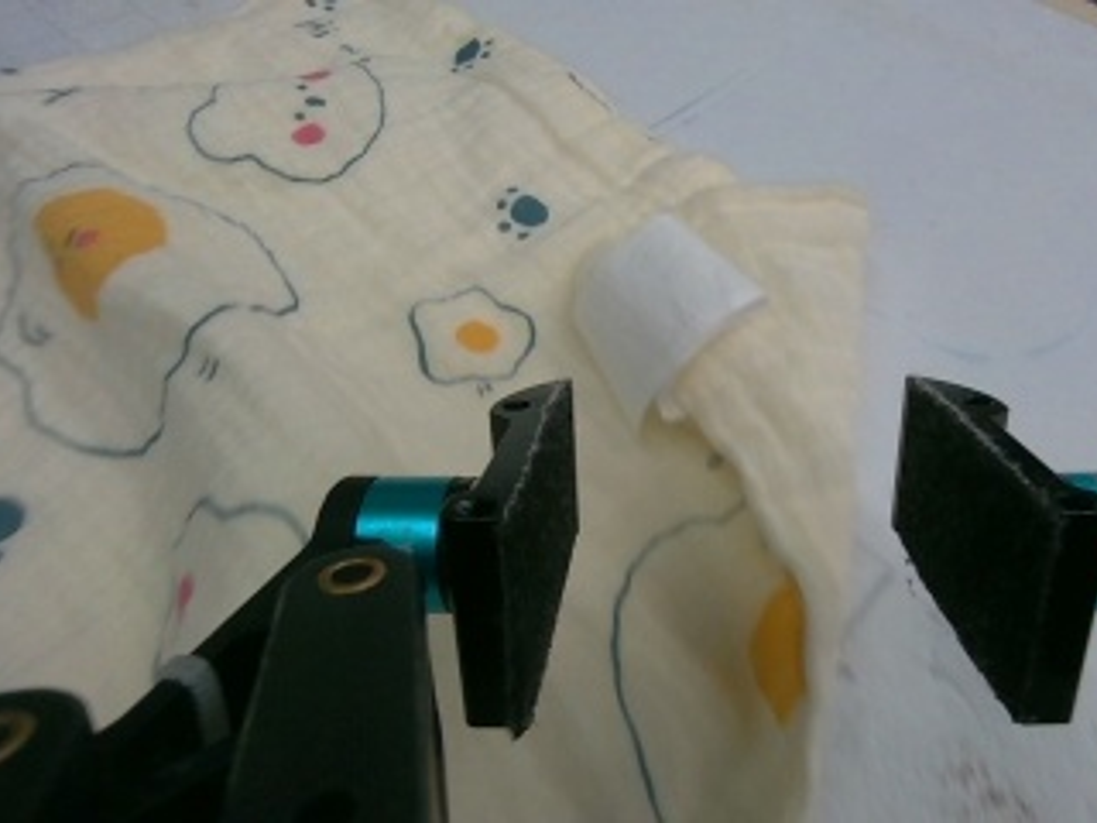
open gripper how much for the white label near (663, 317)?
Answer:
roughly 3.7 centimeters
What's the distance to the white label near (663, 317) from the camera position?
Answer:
It's about 16.6 centimeters away.
